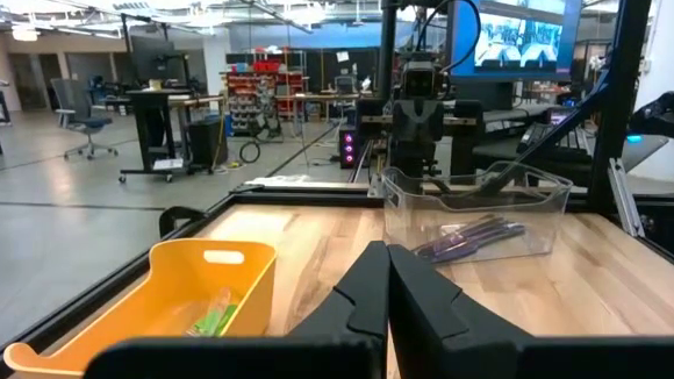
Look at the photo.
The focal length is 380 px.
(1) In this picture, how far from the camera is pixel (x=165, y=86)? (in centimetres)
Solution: Measured from the camera, pixel (x=165, y=86) is 393.8 centimetres away.
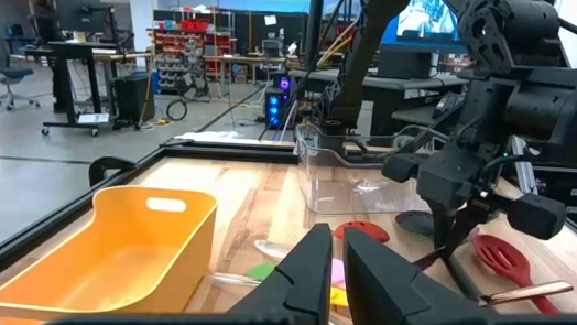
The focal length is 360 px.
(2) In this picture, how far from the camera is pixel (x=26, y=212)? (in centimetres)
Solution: Measured from the camera, pixel (x=26, y=212) is 211.7 centimetres away.
